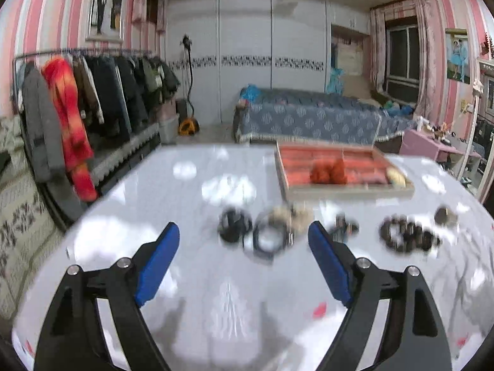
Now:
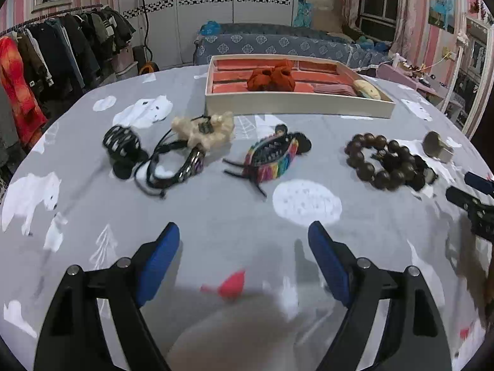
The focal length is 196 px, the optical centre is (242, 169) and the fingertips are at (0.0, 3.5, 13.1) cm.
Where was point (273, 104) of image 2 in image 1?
[332, 196]
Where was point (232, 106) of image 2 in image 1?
[305, 196]
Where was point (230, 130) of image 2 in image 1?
[312, 219]
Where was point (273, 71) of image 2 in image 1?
[332, 169]
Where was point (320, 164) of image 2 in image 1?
[364, 240]
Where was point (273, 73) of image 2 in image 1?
[332, 171]
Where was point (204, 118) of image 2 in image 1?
[287, 204]
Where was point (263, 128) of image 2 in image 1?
[327, 215]
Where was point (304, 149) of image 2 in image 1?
[355, 229]
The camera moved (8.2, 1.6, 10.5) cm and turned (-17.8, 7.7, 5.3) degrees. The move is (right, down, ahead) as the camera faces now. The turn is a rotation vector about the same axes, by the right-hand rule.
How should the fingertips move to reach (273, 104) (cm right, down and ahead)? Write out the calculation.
In image 1: (332, 196)
Lens distortion: too large to triangulate
Depth ≈ 25.7 cm
Right of the camera ≈ 4.3 cm
Down from the camera ≈ -8.9 cm
Offset = (right, down, depth) - fingertips = (4.3, -8.9, 25.7) - (0.0, 3.5, 13.1) = (4.3, -12.4, 12.6) cm
Between the fingers? no
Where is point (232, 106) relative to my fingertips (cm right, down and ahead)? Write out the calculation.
In image 1: (305, 196)
Lens distortion: too large to triangulate
Depth ≈ 25.3 cm
Right of the camera ≈ -1.3 cm
Down from the camera ≈ -8.5 cm
Offset = (right, down, depth) - fingertips = (-1.3, -8.5, 25.3) - (0.0, 3.5, 13.1) = (-1.3, -12.0, 12.2) cm
Between the fingers? no
